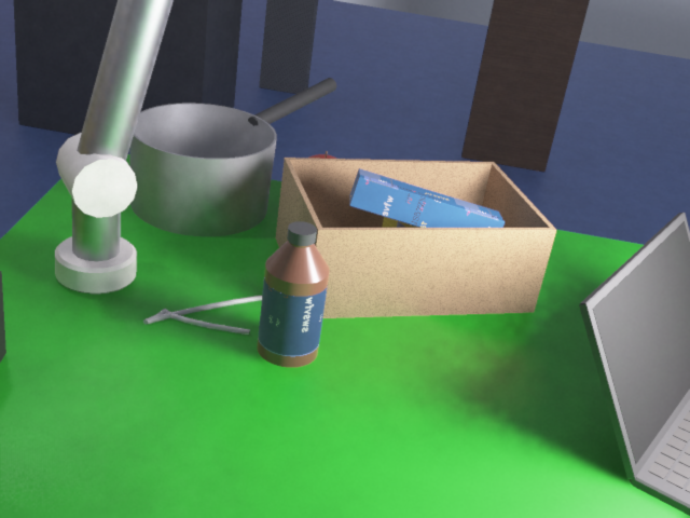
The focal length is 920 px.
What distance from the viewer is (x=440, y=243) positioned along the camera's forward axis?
3.565 feet

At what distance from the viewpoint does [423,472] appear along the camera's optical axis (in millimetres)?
886

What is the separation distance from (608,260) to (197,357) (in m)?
0.648

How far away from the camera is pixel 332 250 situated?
41.50 inches

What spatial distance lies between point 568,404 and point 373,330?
23.9 centimetres

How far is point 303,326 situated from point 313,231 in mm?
104

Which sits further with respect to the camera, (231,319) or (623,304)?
(231,319)

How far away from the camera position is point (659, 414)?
3.159 feet

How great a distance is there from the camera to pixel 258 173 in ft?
4.046

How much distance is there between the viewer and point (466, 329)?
1.120 m

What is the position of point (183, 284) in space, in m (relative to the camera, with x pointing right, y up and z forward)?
(-0.197, -0.031, 1.124)

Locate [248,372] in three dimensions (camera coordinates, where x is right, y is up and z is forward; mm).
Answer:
(-104, -122, 986)

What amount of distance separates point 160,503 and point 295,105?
0.730 meters

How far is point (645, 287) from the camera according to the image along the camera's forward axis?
0.977 m

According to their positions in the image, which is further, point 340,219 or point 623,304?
point 340,219

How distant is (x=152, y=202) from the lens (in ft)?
4.020

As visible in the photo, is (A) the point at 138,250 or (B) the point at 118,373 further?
(A) the point at 138,250
